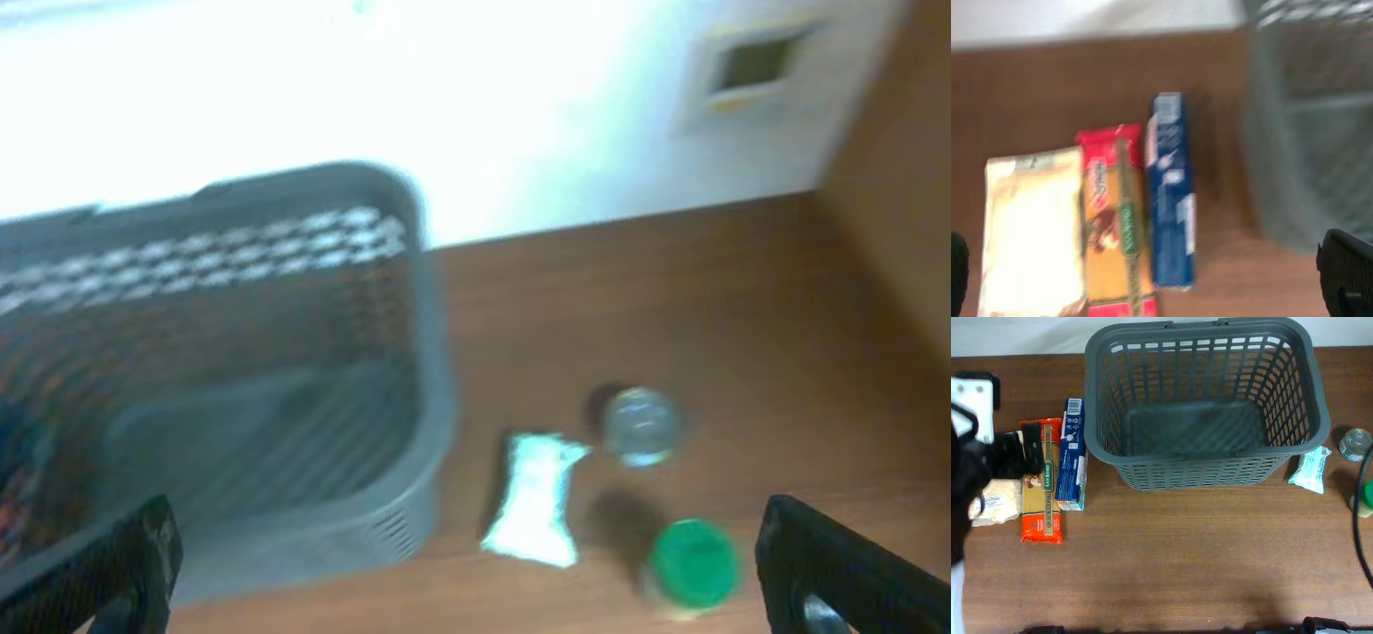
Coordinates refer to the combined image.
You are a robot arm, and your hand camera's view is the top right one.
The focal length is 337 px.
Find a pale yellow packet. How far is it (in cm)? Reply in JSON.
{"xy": [1033, 229], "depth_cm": 48.6}
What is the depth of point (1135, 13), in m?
0.626
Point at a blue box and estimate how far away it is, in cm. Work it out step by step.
Location: (1170, 187)
Endpoints: (1166, 92), (1175, 287)
Size in the image = sqrt((1175 - 1166)^2 + (287 - 92)^2) = 195 px
True size: about 26.7 cm
Distance = focal length * true size / size in the image = 337 * 26.7 / 195 = 46.1 cm
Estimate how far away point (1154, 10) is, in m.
0.620
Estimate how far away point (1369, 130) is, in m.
0.515
